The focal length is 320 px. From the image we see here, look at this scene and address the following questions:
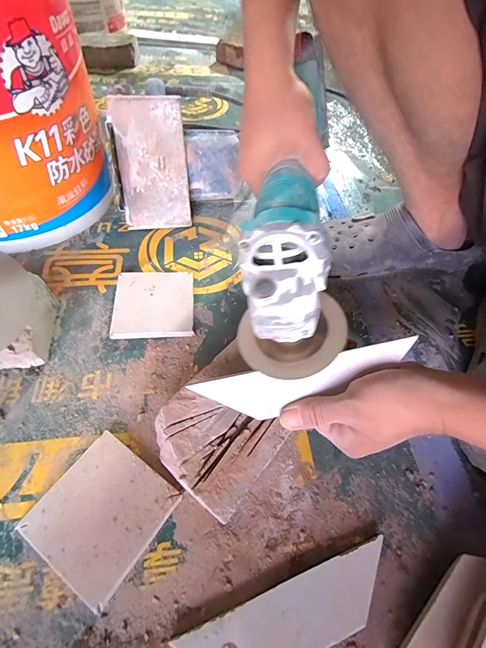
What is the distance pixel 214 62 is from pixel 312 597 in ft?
3.912

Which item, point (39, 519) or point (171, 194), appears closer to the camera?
point (39, 519)

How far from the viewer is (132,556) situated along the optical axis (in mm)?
262

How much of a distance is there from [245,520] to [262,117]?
1.182 ft

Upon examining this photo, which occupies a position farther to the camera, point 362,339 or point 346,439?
point 362,339

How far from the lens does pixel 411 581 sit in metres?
0.271

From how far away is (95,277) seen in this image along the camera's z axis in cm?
43.6

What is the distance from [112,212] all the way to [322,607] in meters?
0.558

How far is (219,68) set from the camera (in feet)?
2.881

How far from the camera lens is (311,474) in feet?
1.029

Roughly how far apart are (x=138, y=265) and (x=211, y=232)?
0.414ft

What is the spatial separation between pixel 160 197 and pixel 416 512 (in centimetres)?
50.1

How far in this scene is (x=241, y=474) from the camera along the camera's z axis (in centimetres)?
26.8

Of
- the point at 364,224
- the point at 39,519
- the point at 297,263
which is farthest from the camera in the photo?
the point at 364,224

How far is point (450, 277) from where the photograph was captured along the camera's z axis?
46.9cm

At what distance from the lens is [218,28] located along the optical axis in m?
1.115

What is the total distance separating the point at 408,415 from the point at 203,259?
335 mm

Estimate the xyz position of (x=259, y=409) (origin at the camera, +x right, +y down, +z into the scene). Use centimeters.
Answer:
(1.5, 7.8, 28.9)

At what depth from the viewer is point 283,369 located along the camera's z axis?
27.6cm

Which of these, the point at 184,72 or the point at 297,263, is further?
the point at 184,72

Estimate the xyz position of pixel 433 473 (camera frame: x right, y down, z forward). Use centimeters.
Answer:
(19.2, 15.0, 32.0)

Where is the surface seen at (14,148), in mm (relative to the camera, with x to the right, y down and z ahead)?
(-255, -196, 356)

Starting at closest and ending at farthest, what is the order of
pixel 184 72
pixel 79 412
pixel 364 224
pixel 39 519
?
pixel 39 519 → pixel 79 412 → pixel 364 224 → pixel 184 72
